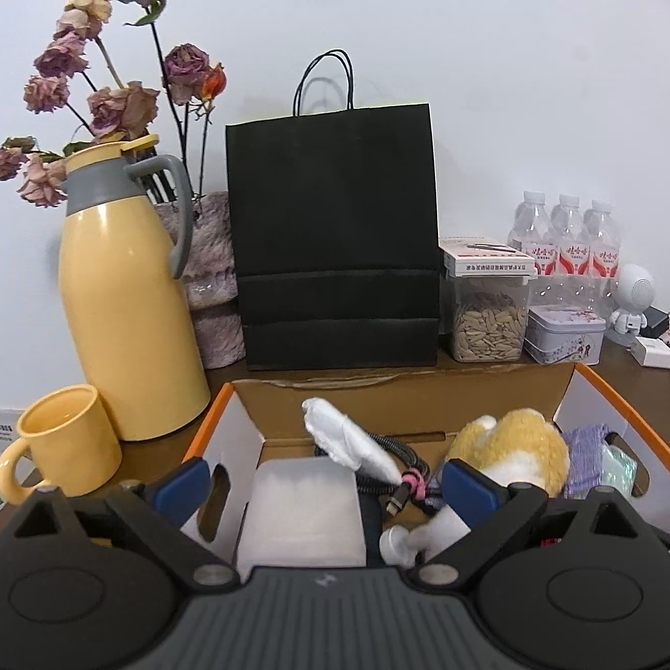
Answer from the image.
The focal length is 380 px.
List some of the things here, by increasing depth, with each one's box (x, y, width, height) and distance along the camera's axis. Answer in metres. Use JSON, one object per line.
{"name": "white plastic container", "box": [237, 457, 129, 122], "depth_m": 0.192}
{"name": "plush toy", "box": [379, 409, 191, 159], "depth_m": 0.197}
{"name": "white plastic container", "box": [379, 505, 92, 64], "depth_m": 0.212}
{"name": "white plastic packet", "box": [302, 397, 99, 88], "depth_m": 0.223}
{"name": "yellow thermos jug", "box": [59, 135, 151, 306], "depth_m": 0.325}
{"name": "black paper bag", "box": [226, 50, 213, 320], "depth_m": 0.427}
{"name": "white plastic container", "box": [439, 238, 98, 124], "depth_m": 0.435}
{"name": "white plastic container", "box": [525, 306, 81, 59], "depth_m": 0.435}
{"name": "plastic water bottle", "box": [585, 200, 37, 117], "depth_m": 0.446}
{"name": "white astronaut figurine", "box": [606, 264, 49, 82], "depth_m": 0.449}
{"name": "plastic water bottle", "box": [551, 194, 40, 114], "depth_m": 0.465}
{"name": "stone flower vase", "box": [155, 192, 90, 177], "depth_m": 0.467}
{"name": "plastic water bottle", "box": [508, 191, 50, 85], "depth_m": 0.471}

